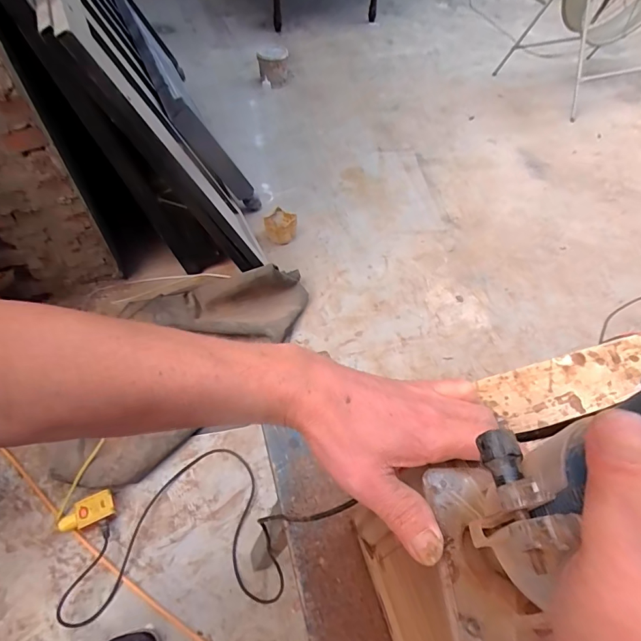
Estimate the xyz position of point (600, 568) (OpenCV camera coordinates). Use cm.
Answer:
(8.3, 7.4, 11.9)

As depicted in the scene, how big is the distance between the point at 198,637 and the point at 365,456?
2.967ft

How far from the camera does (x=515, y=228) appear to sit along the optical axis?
5.937 feet

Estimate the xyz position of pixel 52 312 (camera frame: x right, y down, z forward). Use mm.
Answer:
(-155, -4, 232)

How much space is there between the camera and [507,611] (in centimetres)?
20.9

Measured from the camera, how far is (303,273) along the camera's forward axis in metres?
1.531

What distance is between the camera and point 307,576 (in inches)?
20.18

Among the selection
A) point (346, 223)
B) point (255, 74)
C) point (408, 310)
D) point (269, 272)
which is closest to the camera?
point (269, 272)

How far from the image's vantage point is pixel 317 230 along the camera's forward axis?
165.9cm

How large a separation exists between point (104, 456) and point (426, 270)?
1.213 meters

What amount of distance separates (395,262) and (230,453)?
92.7 centimetres

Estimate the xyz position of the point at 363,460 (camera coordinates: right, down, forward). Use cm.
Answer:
(2.5, 8.1, 23.3)

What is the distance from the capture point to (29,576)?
0.903 meters

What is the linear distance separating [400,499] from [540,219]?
1.989 meters

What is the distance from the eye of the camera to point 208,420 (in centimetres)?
25.3

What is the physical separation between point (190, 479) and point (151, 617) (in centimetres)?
28.8

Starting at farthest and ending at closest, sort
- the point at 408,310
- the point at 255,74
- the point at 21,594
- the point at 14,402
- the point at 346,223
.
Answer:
the point at 255,74, the point at 346,223, the point at 408,310, the point at 21,594, the point at 14,402

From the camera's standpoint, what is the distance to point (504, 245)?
68.77 inches

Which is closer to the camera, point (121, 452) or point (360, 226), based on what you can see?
point (121, 452)

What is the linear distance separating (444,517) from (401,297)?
1.261m

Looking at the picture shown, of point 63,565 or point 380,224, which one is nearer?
point 63,565

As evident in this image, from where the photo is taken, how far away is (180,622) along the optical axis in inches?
34.04

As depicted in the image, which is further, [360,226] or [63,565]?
[360,226]
